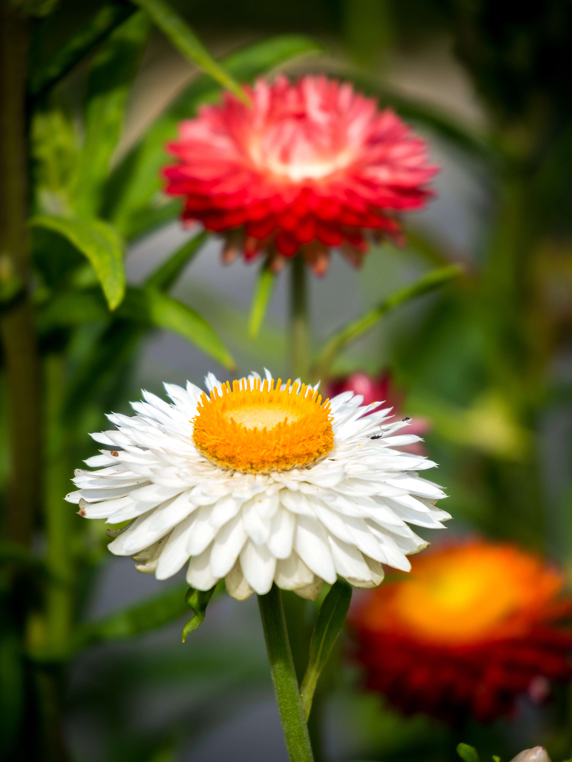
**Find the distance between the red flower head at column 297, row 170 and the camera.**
about 23.3 centimeters

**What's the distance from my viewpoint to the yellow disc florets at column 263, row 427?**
about 16.9 centimeters

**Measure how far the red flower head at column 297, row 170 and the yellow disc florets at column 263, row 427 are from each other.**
about 8.2 centimeters

